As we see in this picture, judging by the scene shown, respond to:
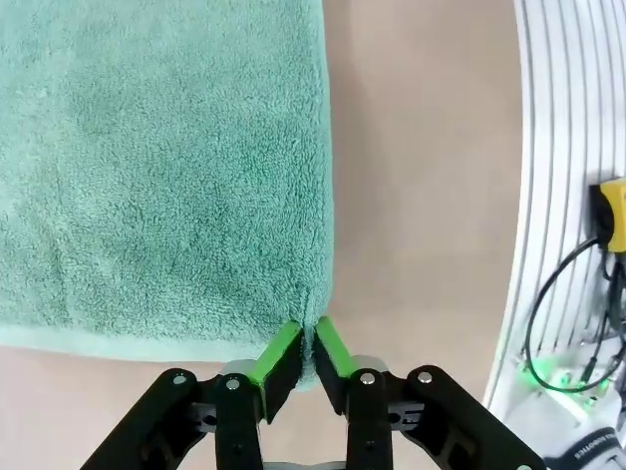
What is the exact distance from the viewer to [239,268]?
179mm

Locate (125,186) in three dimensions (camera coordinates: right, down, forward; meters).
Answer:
(-0.099, -0.026, 0.173)

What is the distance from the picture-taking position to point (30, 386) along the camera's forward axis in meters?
0.214

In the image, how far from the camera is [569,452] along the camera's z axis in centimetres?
29.3

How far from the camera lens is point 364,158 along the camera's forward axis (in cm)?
19.3

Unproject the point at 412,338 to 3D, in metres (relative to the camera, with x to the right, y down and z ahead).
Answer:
(0.064, 0.066, 0.220)

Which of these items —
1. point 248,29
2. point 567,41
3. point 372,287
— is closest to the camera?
point 248,29

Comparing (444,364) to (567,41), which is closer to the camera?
(444,364)

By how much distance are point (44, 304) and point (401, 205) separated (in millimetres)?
229

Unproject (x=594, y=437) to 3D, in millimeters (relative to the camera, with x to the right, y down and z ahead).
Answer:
(337, 240, 286)

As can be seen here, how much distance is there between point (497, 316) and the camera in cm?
22.1

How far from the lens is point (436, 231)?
0.205m

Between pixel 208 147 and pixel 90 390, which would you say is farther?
pixel 90 390

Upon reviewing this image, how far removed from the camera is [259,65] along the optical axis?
165mm

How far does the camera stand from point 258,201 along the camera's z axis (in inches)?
6.91

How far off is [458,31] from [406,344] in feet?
0.647

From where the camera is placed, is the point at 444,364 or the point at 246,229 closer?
the point at 246,229

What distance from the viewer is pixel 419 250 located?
0.207m

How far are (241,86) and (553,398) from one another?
0.495 m

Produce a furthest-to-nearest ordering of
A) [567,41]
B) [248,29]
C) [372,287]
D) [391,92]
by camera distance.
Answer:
1. [567,41]
2. [372,287]
3. [391,92]
4. [248,29]

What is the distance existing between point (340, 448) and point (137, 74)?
0.279 metres

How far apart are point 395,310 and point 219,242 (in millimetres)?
112

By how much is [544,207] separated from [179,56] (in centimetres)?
38.6
